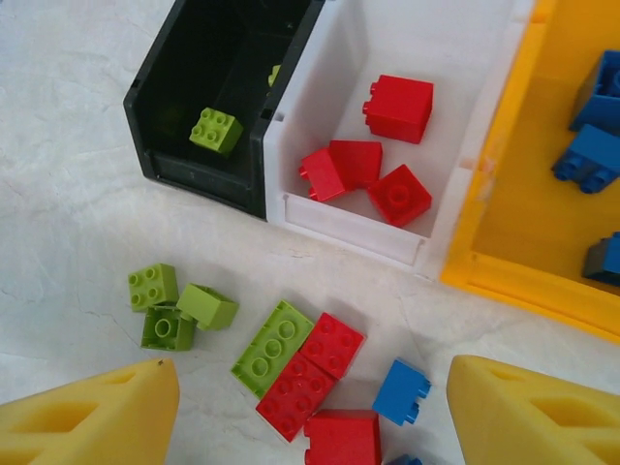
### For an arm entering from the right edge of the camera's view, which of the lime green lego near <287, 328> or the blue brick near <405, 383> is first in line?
the blue brick

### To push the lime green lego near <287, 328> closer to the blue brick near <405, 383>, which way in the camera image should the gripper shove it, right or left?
right

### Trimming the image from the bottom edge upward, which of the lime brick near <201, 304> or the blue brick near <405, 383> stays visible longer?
the lime brick

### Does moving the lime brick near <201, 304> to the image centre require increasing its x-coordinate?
yes

